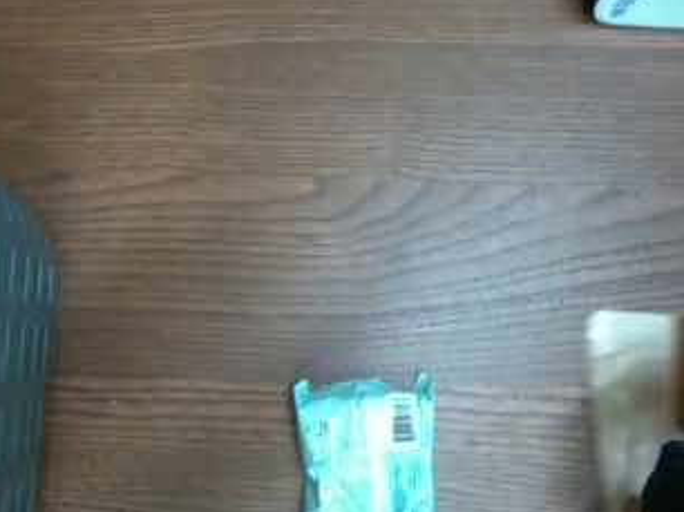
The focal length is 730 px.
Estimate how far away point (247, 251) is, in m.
0.432
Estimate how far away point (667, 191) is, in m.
0.435
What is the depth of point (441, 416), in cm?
41.4
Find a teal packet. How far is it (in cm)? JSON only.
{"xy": [367, 416], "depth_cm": 39.4}
